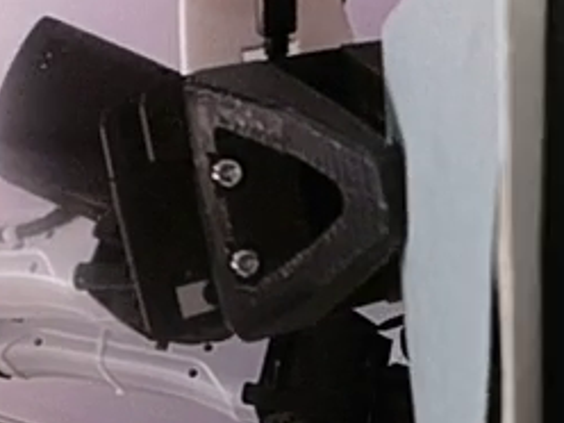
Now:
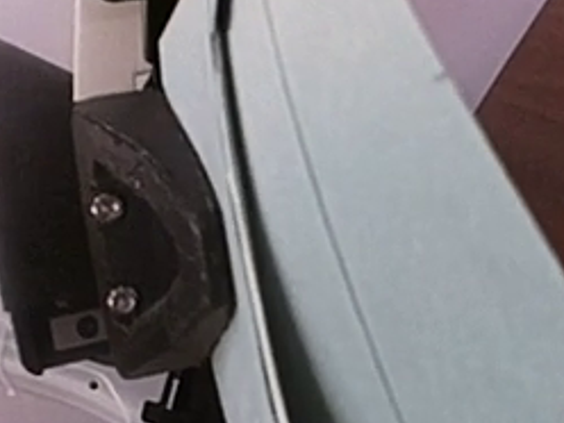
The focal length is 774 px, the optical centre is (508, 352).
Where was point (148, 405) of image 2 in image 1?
[248, 387]
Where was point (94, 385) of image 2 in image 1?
[193, 373]
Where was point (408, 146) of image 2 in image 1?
moved
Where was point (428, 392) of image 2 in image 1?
moved
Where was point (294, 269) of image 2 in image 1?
moved
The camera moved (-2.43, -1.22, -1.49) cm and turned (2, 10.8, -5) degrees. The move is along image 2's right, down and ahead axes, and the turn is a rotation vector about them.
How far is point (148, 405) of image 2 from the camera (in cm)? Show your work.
Match in image 1: (248, 387)
Lens distortion: too large to triangulate
Depth by eye ≈ 41.4 cm
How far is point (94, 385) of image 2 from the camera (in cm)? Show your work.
Match in image 1: (193, 373)
Lens distortion: too large to triangulate
Depth by eye ≈ 41.1 cm
